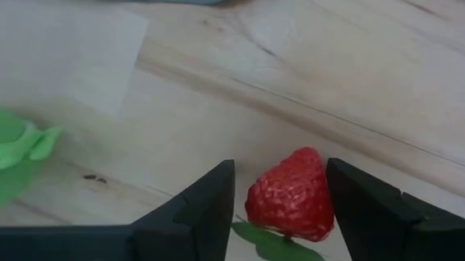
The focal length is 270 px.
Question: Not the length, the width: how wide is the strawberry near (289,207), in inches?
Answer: Best guess: 1.2in.

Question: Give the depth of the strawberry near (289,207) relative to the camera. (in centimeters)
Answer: The depth is 9.2cm.

